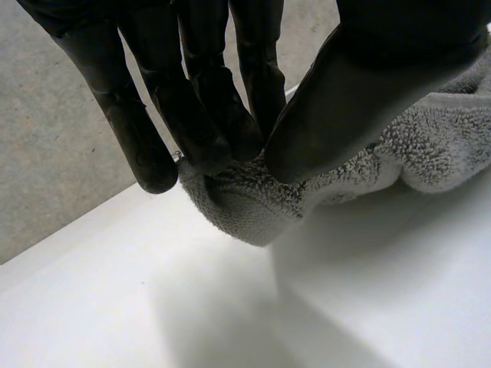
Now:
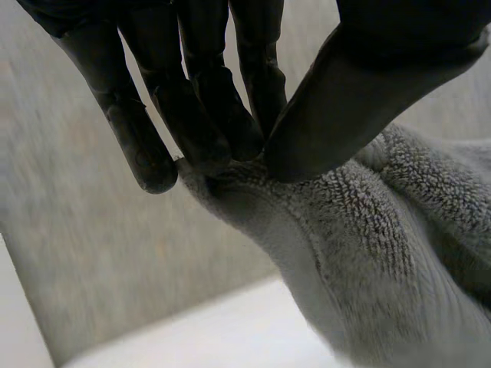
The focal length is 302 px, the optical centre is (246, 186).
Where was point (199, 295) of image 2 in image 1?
[88, 197]
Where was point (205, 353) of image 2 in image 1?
[96, 240]
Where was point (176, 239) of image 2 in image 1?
[39, 141]
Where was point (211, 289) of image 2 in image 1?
[100, 188]
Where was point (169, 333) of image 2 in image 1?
[60, 238]
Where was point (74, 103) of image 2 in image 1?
out of view
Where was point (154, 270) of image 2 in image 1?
[24, 180]
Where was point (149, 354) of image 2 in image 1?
[39, 260]
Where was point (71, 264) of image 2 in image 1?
out of view
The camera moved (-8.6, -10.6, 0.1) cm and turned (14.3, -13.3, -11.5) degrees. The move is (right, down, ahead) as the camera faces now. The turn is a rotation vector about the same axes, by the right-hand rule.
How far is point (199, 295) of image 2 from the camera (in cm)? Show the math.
Match in image 1: (88, 197)
Lens distortion: small
With the camera's turn undone = (88, 197) rotated by (-14.3, 13.3, 11.5) degrees = (159, 246)
Shift in y = 246 - 295 = -49 px
Pixels from centre = 246 - 186 = 60 px
Depth = (focal length × move down - pixels from centre × move ahead) / shift = (302 × (-10.6) - 60 × 0.1) / (-49) = (-3201.2 - 6) / (-49) = -3207.2 / (-49) = 65.5 cm
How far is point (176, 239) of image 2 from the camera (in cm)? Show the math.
Match in image 1: (39, 141)
Lens distortion: small
With the camera's turn undone = (39, 141) rotated by (-14.3, 13.3, 11.5) degrees = (136, 189)
Shift in y = 189 - 239 = -50 px
Pixels from centre = 189 - 186 = 3 px
Depth = (focal length × move down - pixels from centre × move ahead) / shift = (302 × (-10.6) - 3 × 0.1) / (-50) = (-3201.2 - 0.3) / (-50) = -3201.5 / (-50) = 64.0 cm
